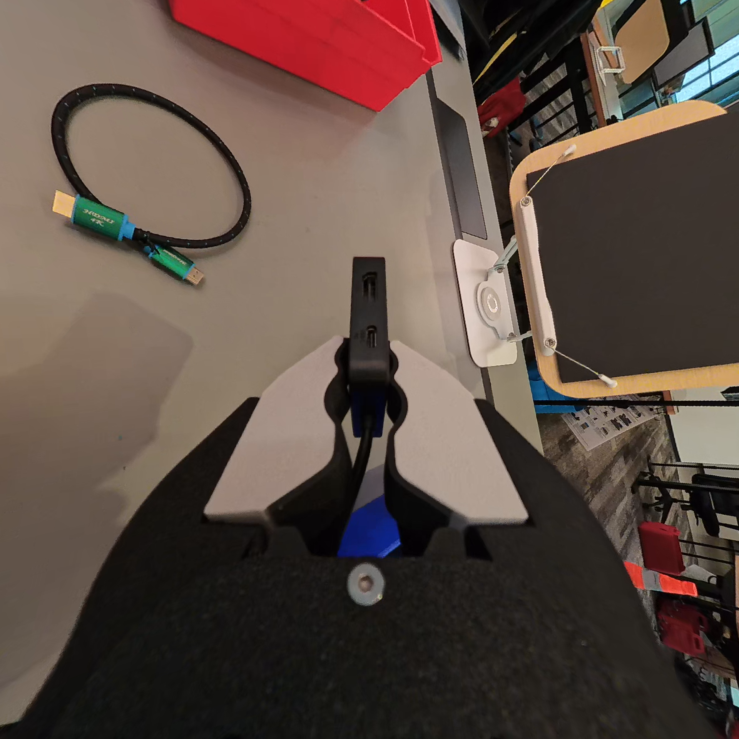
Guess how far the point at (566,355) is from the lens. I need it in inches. 15.8 in
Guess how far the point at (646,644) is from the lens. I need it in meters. 0.047 m
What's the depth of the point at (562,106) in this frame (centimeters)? 334.4 cm
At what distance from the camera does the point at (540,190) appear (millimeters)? 414 mm
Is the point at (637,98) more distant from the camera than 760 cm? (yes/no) no
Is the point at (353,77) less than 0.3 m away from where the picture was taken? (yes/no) no
